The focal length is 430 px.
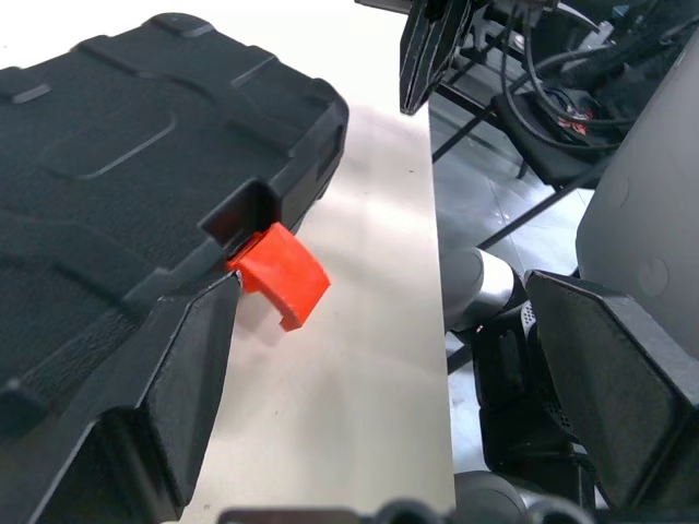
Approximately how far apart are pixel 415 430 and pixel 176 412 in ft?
0.471

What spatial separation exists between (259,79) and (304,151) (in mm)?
55

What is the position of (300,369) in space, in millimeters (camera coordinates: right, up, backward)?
(-20, -47, -190)

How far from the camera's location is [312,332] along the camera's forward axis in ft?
0.669

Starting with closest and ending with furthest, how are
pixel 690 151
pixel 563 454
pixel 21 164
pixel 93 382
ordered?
pixel 93 382 < pixel 21 164 < pixel 690 151 < pixel 563 454

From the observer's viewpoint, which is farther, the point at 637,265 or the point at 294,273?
the point at 637,265

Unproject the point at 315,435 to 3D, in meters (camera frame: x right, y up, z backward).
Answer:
(-0.013, -0.070, -0.175)

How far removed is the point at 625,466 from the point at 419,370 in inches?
5.59

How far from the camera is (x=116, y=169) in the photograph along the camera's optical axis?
0.152m

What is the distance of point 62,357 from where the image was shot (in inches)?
4.29

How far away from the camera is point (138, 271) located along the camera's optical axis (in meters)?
0.128

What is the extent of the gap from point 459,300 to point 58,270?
35.1cm

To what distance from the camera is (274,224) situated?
0.169 m

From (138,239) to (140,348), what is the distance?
3.09 inches

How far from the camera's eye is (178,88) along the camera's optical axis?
0.194m

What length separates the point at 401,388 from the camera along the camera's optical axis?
200 mm

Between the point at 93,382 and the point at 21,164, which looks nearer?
the point at 93,382

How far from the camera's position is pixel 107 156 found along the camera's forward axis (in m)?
0.155

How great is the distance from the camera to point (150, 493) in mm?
64

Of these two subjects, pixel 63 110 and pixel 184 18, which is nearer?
pixel 63 110

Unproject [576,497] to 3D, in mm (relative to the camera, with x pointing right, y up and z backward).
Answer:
(154, -158, -284)

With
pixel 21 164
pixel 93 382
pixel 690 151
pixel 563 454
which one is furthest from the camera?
pixel 563 454

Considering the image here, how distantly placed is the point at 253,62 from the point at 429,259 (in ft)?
0.480
